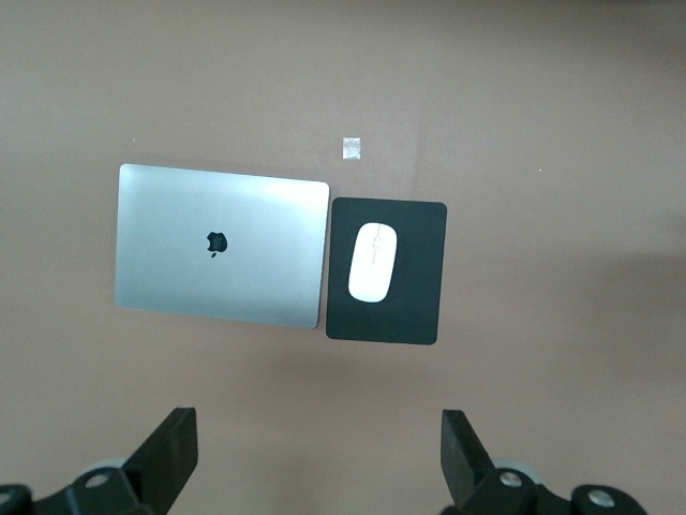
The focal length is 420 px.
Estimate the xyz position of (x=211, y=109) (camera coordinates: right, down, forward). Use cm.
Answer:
(-19.2, -21.7, 58.9)

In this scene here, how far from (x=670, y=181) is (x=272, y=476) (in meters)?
0.724

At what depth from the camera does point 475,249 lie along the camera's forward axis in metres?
0.594

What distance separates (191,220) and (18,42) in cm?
35.3

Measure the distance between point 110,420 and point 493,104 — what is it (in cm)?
74.1

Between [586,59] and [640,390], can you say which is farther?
[640,390]

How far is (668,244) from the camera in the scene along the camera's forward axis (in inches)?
22.94

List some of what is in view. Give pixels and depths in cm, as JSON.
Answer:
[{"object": "small pale scrap", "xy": [353, 148], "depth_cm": 58.7}]

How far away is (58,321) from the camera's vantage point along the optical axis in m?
0.632

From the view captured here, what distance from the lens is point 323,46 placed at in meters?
0.574

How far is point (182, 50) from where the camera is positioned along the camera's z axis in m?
0.582

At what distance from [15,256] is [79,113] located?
239mm

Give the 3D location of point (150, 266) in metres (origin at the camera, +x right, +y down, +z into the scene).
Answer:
(-0.287, 0.006, 0.607)

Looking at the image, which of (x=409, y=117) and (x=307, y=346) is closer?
(x=409, y=117)

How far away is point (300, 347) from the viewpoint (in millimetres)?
620

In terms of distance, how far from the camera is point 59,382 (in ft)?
2.106

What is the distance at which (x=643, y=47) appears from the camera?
0.557 meters
